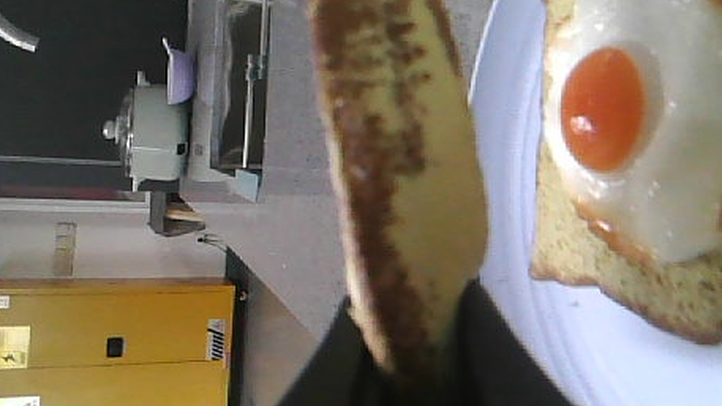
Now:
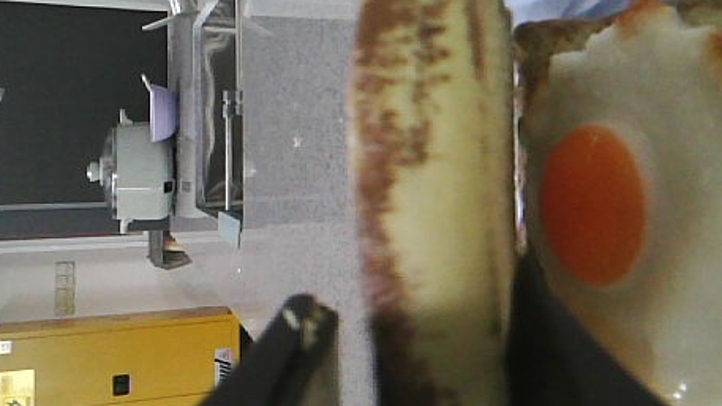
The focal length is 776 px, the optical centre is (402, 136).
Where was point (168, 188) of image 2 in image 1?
[181, 151]
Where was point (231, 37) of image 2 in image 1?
[253, 6]
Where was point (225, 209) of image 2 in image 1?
[243, 169]
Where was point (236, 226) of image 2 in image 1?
[254, 188]
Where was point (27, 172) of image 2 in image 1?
[45, 127]
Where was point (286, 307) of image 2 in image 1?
on the gripper
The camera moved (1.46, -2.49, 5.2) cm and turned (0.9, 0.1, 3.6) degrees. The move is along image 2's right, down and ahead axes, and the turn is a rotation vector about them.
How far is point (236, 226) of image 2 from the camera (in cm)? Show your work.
Match in image 1: (254, 188)
Lens distortion: small
With the camera's turn undone = (254, 188) rotated by (-0.9, -0.1, -3.6) degrees = (256, 210)
Shift in x = 256 − 236 = 20 px
Pixels from centre = 256 − 402 = -146 px
Depth = (focal length × move right − pixels from centre × move ahead) ÷ shift = (776 × 1.46 − (-146) × 5.2) ÷ 20 = (1132.96 − (-759.2)) ÷ 20 = 1892.16 ÷ 20 = 94.6 cm
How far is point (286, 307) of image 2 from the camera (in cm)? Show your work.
Match in image 1: it moves with the camera, so can't triangulate
Depth ≈ 10.8 cm
